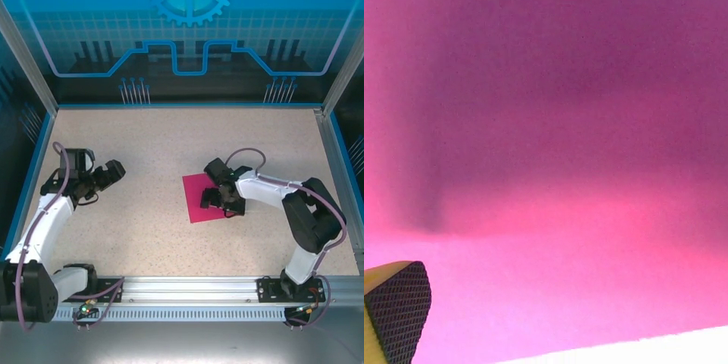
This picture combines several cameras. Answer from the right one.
Question: Is the gripper pointing at the paper seen at (592, 103) tightly enough, meaning within 0.03 metres?
Answer: No

Question: tcp to the paper seen at (592, 103) along the approach axis, how far
(in m)
Answer: Roughly 0.017 metres

